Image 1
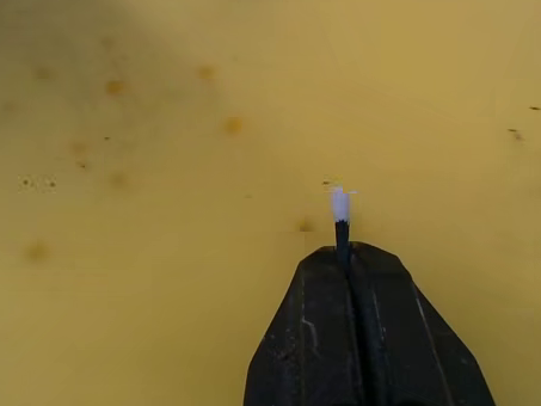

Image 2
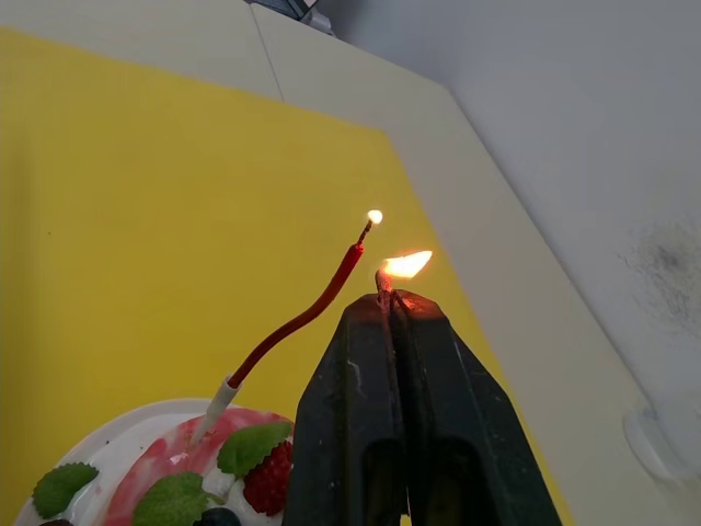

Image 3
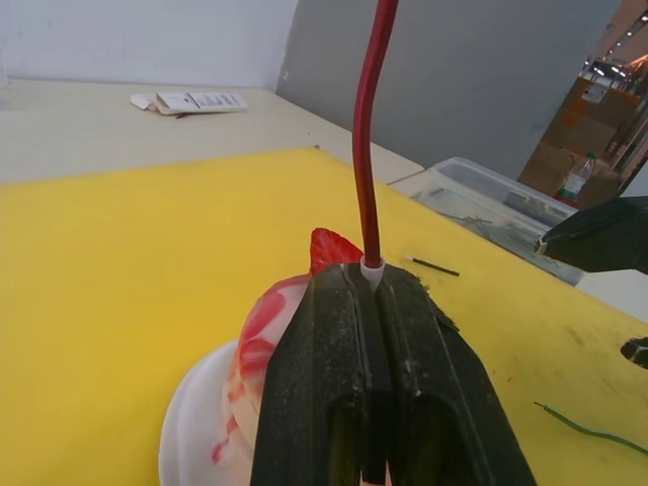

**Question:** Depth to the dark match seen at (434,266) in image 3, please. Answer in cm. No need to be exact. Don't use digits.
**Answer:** Thirty-five centimetres

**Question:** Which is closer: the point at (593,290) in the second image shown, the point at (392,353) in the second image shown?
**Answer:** The point at (392,353) in the second image shown

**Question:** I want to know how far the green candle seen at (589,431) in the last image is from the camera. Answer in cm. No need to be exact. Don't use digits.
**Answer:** Twenty-three centimetres

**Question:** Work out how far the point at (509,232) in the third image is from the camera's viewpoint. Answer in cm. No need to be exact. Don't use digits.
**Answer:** Forty-three centimetres

